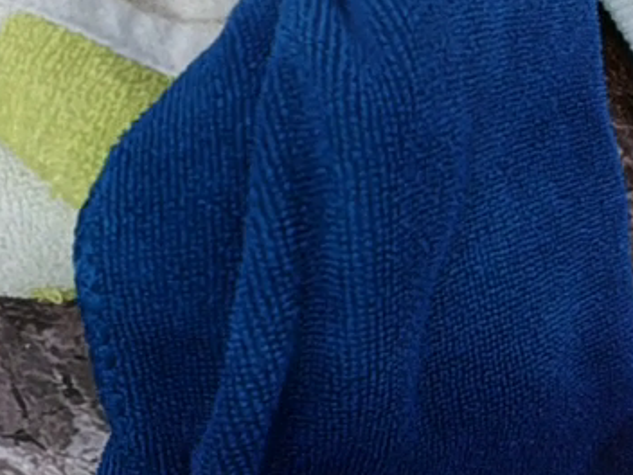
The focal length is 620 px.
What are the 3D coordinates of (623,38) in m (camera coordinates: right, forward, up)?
(0.077, 0.135, 0.047)

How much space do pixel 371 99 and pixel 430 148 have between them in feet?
0.04

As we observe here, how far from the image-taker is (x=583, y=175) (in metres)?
0.11

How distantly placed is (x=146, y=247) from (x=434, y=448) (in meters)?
0.06

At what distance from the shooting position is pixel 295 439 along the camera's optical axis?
0.09 m

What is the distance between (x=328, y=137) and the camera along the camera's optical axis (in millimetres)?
81

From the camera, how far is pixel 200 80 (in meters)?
0.09

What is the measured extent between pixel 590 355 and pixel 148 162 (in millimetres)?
87

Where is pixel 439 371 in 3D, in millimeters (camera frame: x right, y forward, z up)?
(21, 99, -22)

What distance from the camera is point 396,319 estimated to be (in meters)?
0.09

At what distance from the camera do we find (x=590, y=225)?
4.30 inches

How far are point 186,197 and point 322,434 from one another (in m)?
0.04

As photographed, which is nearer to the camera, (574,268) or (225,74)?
(225,74)

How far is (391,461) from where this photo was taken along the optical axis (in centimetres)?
9.6

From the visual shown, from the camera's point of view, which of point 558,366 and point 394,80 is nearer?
point 394,80

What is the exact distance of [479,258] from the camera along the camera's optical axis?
0.10 metres

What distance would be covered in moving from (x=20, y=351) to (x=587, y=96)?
0.12 meters

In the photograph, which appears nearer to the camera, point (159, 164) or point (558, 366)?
point (159, 164)

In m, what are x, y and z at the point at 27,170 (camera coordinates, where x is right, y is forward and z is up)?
(-0.047, 0.093, 0.011)

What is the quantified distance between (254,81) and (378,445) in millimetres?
59

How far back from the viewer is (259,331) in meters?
0.08
